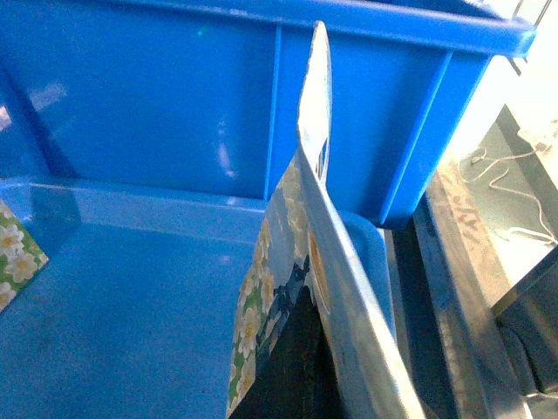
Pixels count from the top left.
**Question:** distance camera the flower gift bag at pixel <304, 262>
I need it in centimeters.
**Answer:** 9

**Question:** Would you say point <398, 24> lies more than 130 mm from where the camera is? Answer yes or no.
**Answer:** Yes.

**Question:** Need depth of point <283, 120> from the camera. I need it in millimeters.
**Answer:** 239

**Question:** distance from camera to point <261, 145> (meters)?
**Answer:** 0.25

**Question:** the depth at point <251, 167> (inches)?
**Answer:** 11

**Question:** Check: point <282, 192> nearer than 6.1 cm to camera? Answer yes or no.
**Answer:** No.

